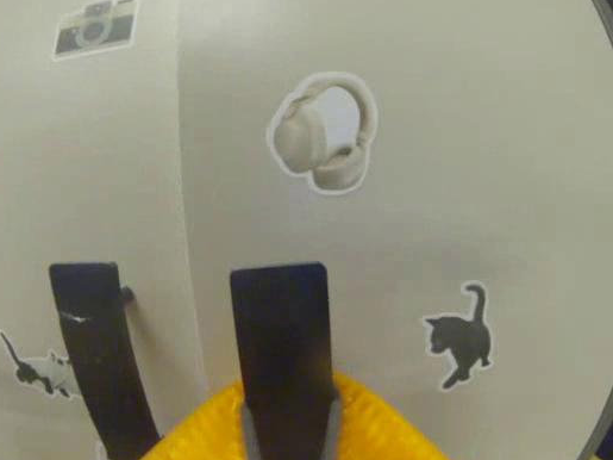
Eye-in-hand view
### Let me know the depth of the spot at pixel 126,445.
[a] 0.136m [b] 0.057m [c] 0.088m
a

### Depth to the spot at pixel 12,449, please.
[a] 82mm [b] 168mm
b

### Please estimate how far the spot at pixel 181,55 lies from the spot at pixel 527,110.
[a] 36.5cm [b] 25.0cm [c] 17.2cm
c

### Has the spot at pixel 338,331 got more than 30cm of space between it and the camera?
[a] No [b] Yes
a

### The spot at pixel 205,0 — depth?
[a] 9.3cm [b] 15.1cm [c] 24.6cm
b

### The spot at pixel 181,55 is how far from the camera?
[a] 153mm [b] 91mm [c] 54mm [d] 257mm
a

